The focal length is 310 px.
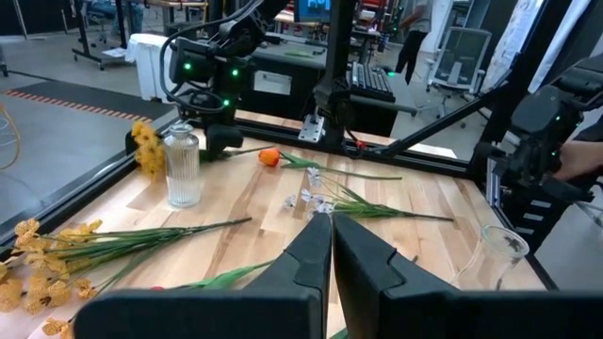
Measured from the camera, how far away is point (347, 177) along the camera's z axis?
2.216ft

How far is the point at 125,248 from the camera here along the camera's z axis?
15.65 inches

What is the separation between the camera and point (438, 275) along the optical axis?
45.8cm

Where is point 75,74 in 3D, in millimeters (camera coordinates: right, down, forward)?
(-2609, -1113, 3446)

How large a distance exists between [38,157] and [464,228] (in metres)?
2.535

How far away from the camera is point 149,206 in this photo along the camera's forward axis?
0.496m

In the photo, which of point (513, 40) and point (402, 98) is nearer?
point (402, 98)

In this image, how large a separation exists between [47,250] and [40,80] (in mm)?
3901

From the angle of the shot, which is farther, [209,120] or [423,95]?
[423,95]

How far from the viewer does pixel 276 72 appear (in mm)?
1045

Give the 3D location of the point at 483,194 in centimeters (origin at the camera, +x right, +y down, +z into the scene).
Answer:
(41.3, 5.1, 69.7)

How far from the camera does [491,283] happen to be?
331mm

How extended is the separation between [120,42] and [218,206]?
197.87 inches

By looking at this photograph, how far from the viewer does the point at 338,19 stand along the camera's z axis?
0.603 metres

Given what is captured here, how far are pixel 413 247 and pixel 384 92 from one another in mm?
649

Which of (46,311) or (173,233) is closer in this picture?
(46,311)

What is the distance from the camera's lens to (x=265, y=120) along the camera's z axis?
2.880 feet
